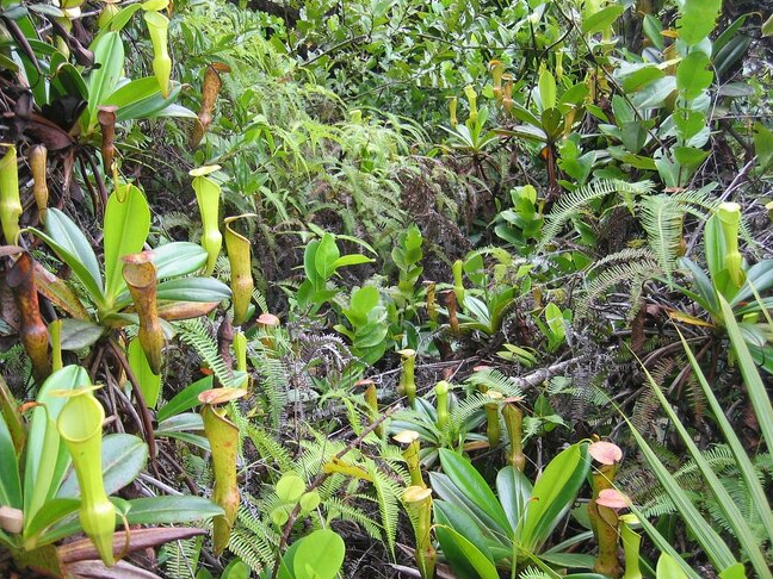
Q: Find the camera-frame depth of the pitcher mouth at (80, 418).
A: 86.8 centimetres
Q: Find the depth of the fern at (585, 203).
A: 198.0 centimetres
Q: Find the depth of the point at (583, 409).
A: 165.9 centimetres
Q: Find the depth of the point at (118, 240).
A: 118.9 centimetres
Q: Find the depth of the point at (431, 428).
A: 166.7 centimetres
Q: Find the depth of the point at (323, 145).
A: 269.7 centimetres
